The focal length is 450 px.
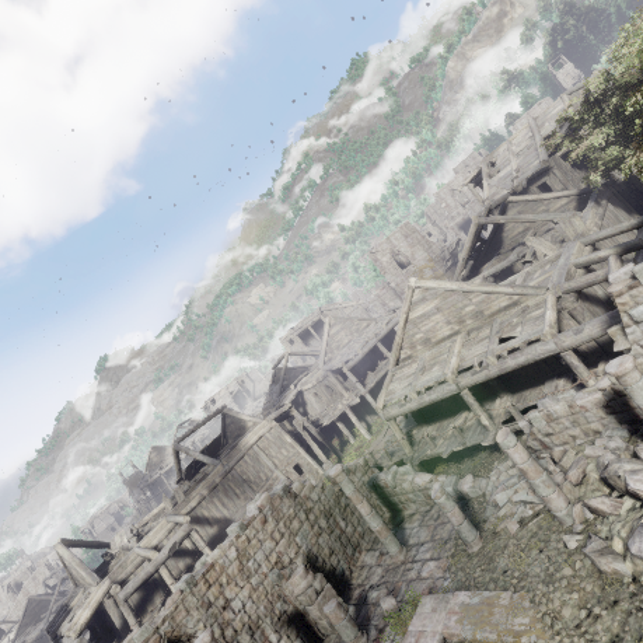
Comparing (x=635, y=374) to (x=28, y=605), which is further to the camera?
(x=28, y=605)

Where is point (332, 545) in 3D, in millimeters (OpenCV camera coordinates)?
(354, 8949, 18872)

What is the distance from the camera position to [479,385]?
20.6m

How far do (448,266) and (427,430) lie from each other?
106ft

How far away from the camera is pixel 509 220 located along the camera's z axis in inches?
1020

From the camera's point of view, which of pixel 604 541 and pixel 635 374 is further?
pixel 604 541

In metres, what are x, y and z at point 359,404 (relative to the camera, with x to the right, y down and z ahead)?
(2.95, 6.69, 37.96)

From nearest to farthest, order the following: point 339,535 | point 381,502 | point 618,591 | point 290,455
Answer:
1. point 618,591
2. point 339,535
3. point 381,502
4. point 290,455

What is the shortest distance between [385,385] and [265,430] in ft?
43.3

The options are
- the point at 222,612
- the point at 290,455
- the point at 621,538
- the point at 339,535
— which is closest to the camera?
the point at 621,538

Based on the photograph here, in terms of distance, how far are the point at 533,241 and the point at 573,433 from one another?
1074cm

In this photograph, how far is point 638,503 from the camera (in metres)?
11.3

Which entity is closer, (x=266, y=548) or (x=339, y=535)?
(x=266, y=548)

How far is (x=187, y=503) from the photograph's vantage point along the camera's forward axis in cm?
2782

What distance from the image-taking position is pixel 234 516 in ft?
94.7

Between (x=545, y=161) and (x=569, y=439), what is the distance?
2238 cm

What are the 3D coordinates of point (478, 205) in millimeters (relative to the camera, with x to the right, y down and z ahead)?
(23349, -17707, 68530)

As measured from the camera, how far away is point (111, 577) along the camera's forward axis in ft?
79.2

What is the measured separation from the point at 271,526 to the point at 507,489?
8555 mm

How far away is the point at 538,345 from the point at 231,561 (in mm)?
13118

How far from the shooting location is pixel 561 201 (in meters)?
28.4

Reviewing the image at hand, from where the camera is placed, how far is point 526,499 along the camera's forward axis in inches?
570

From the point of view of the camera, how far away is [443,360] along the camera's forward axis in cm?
2025
